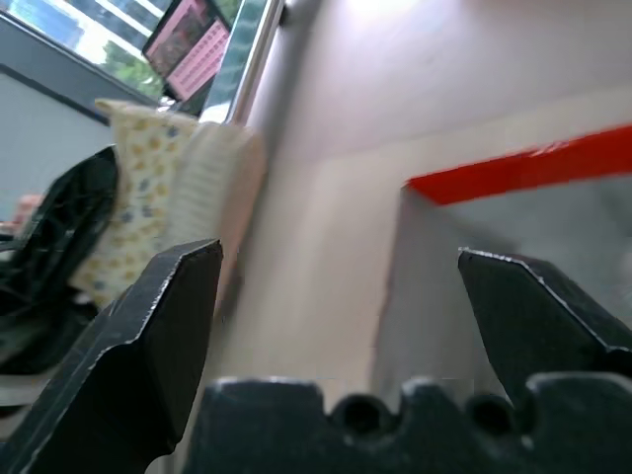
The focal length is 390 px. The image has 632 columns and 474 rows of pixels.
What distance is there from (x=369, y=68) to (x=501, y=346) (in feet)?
1.058

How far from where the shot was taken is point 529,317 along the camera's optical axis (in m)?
0.073

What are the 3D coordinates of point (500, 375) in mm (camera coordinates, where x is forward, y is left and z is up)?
(83, -40, -30)

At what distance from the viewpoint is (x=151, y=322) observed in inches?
2.37

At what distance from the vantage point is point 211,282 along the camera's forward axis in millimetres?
91

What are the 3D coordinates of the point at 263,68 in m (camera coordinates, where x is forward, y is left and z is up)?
(0.484, 0.061, 0.208)

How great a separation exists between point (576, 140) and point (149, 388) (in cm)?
14.8

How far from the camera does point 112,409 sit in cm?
5.7

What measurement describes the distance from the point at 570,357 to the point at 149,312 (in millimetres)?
68

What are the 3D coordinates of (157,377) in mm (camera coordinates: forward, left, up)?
(60, 24, -22)

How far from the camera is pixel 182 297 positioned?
71 millimetres

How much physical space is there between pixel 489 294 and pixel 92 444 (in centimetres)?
8.0

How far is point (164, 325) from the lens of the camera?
0.064 metres

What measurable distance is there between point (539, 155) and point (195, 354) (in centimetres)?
13.5

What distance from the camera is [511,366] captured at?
7.9cm

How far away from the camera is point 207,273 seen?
8.9 centimetres

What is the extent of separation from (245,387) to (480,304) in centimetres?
6.4

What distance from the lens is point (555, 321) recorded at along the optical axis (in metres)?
0.066
